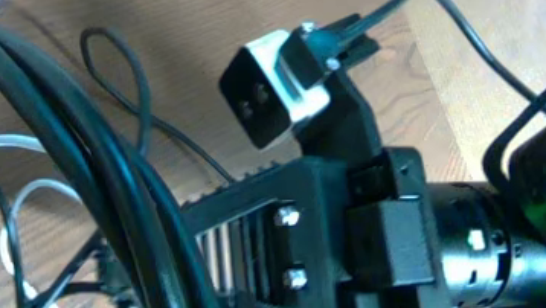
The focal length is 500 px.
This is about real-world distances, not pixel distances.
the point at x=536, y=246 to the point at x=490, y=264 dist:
0.9 inches
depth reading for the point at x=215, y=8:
17.7 inches
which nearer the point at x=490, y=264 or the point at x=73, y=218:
the point at x=490, y=264
